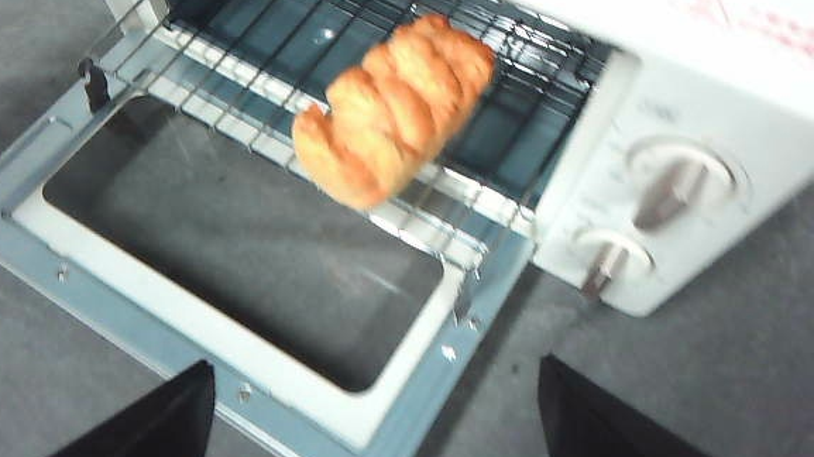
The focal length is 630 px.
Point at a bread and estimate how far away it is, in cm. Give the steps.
Location: (411, 95)
Opposite edges: (316, 184), (471, 35)
Span in the image = sqrt((471 - 316)**2 + (184 - 35)**2) = 215 px
Physical span ~ 10.4 cm
Depth = focal length * physical span / span in the image = 630 * 10.4 / 215 = 30.5 cm
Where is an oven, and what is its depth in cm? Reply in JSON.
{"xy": [611, 164], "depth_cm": 24.9}
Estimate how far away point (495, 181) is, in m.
0.40
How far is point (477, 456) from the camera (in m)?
0.34
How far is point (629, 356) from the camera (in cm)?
36.0
